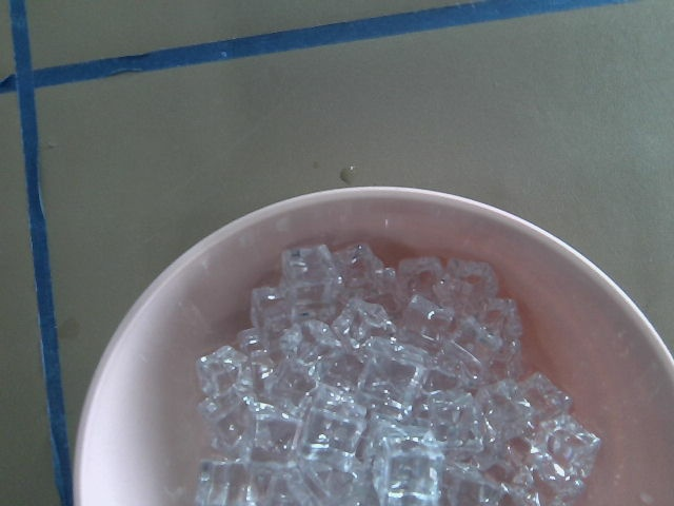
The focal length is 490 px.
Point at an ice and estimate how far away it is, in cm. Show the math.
Position in the image: (363, 320)
Edge pixels: (345, 344), (383, 306)
Apparent size = sqrt((383 - 345)^2 + (344 - 306)^2) = 54 px
Actual size ≈ 2.3 cm
Depth = focal length * actual size / apparent size = 490 * 2.3 / 54 = 20.9 cm
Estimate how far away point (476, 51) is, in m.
0.243
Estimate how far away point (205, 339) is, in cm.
21.1
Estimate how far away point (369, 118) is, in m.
0.249
